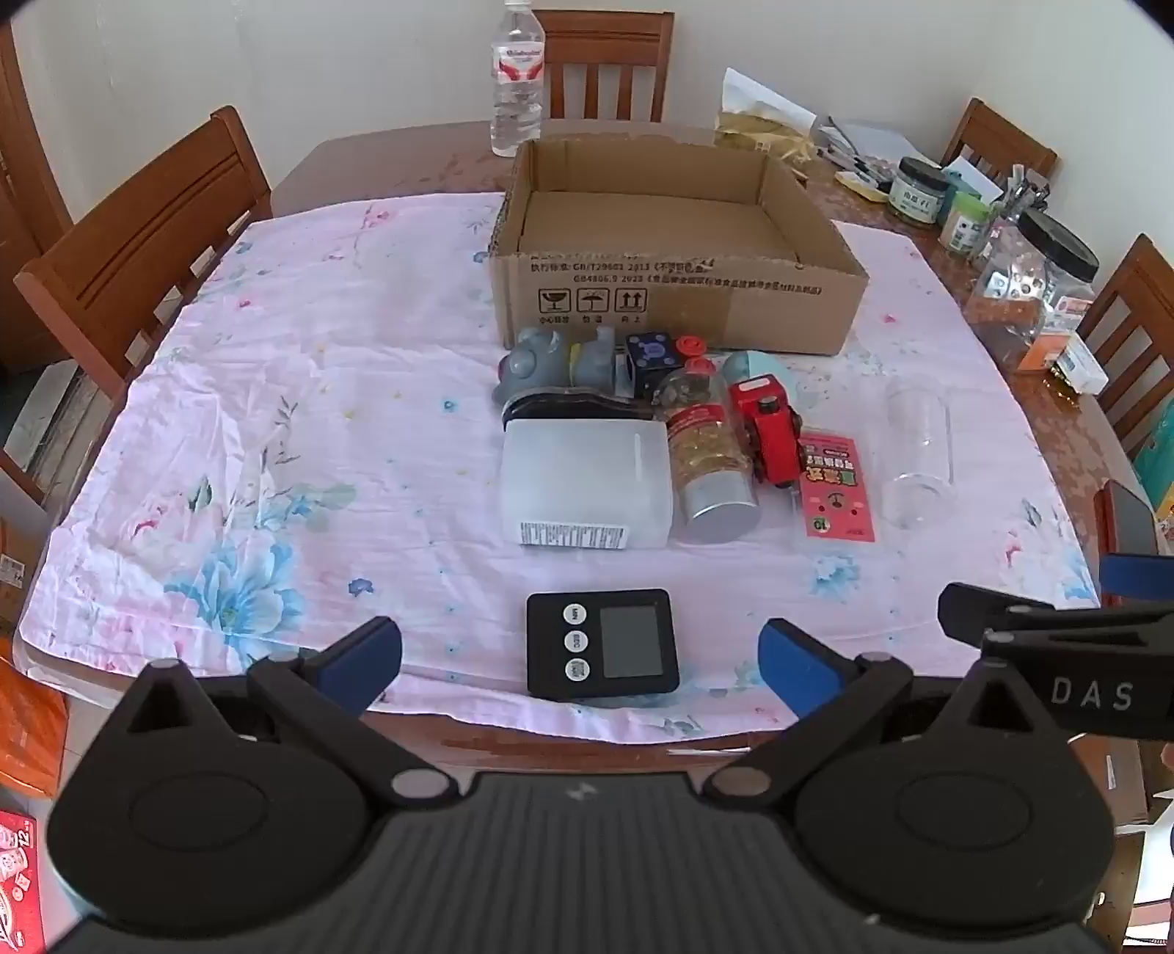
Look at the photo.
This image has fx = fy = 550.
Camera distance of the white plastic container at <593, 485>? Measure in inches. 10.1 inches
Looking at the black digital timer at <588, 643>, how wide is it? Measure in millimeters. 68 millimeters
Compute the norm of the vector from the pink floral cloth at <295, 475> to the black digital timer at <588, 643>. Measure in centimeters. 20.1 centimeters
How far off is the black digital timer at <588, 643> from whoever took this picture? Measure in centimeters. 24.4 centimeters
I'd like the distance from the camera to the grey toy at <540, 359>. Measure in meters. 0.308 meters
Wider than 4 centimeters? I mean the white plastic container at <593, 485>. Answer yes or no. Yes
